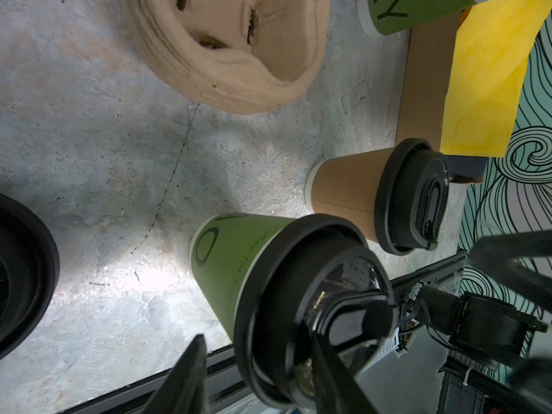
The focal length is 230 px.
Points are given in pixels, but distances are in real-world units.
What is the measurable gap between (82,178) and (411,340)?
59.1 cm

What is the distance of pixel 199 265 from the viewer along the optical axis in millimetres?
151

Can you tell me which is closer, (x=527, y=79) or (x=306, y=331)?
(x=306, y=331)

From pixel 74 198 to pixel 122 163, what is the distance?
0.03 meters

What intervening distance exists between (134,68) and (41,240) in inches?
4.30

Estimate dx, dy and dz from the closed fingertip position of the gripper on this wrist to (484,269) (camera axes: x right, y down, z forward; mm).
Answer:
(105, -26, 24)

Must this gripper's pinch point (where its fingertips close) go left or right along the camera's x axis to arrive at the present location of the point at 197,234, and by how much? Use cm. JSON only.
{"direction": "left", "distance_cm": 5.2}

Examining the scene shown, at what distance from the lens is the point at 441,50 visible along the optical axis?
1.028ft

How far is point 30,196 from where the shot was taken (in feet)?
0.38

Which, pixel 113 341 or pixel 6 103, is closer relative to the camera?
pixel 6 103

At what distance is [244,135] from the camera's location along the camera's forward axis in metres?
0.20

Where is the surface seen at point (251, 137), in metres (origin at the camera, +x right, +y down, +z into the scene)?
(-0.023, -0.057, 0.203)

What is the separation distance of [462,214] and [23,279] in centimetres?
74.8

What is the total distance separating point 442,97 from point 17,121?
1.316ft

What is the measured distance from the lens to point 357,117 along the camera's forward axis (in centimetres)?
29.4

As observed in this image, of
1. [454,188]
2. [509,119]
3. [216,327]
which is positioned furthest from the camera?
[454,188]

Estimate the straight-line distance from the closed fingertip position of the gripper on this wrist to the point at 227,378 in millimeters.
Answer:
162

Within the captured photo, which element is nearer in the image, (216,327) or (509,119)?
(216,327)

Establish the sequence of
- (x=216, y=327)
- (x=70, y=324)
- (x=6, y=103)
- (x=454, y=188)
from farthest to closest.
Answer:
(x=454, y=188), (x=216, y=327), (x=70, y=324), (x=6, y=103)

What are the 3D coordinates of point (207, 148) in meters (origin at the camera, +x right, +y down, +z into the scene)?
(-0.054, -0.043, 0.179)

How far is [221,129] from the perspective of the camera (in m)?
0.18

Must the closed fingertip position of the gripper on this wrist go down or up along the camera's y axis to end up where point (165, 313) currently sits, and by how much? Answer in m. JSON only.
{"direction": "down", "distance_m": 0.025}

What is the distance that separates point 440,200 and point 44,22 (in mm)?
284

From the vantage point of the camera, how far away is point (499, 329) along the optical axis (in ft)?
1.12

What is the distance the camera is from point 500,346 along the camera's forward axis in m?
0.34

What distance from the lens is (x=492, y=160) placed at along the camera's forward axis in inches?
24.31

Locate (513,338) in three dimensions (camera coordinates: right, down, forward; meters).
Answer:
(0.314, 0.164, 0.336)
